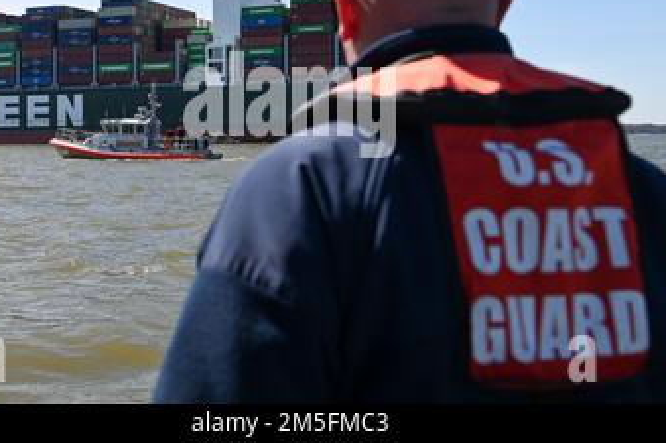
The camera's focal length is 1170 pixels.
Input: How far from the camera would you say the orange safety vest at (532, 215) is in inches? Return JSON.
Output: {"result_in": 45.1}
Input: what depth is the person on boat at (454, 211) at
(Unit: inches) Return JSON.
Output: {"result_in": 44.7}
